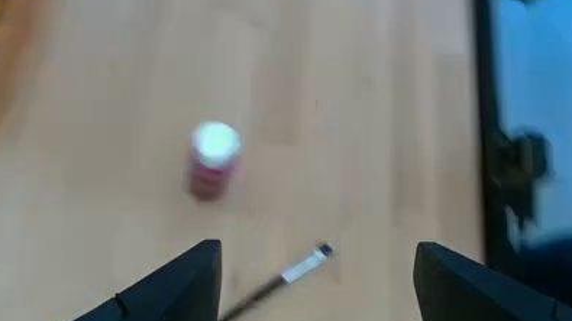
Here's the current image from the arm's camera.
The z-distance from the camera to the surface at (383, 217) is 432 mm.
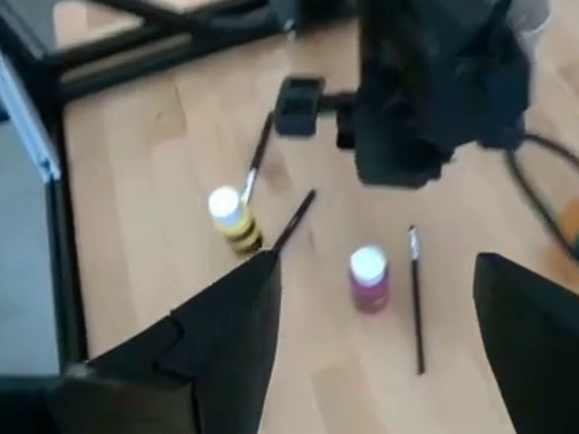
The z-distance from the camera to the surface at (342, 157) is 553 mm.
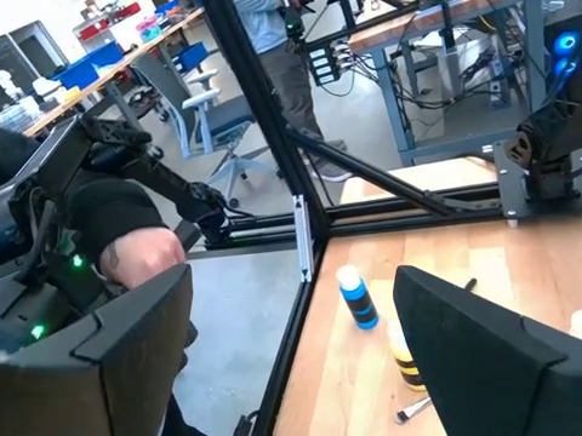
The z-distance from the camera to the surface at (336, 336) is 579 mm.
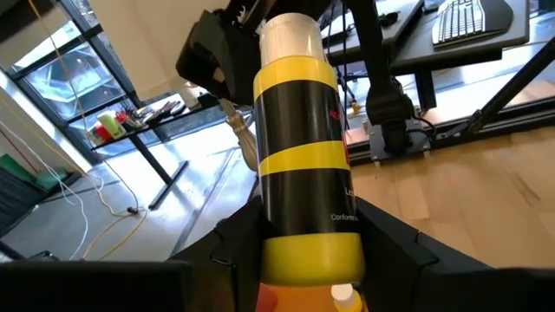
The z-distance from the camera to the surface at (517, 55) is 2442 mm.
